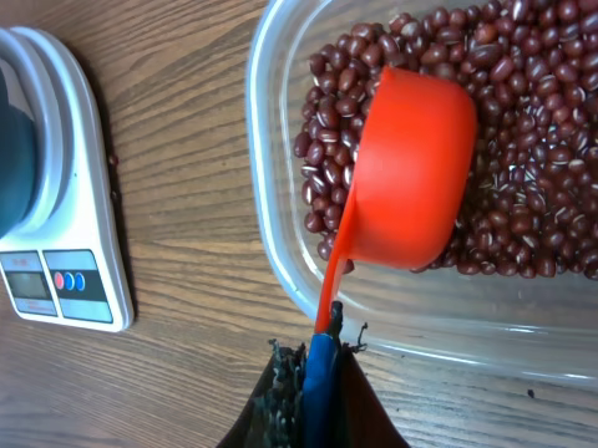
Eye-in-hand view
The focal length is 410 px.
**Which has more distance from the camera: the spot at pixel (511, 344) or the spot at pixel (324, 110)?**
the spot at pixel (511, 344)

**What is the distance between the camera and the spot at pixel (498, 386)?**
16.6 cm

**Measure the spot at pixel (69, 283) to the spot at pixel (364, 220), straight line.**
27.5 cm

**Is it the spot at pixel (364, 220) or the spot at pixel (69, 283) that's closer to the camera?**
the spot at pixel (364, 220)

**Give the depth of the spot at pixel (71, 232) relative to the camera.**
29.0 cm

**What depth does the camera see the spot at pixel (577, 342) at?**
14.8 cm

**need distance the spot at pixel (577, 342) to the spot at pixel (511, 344)**
2.4 cm

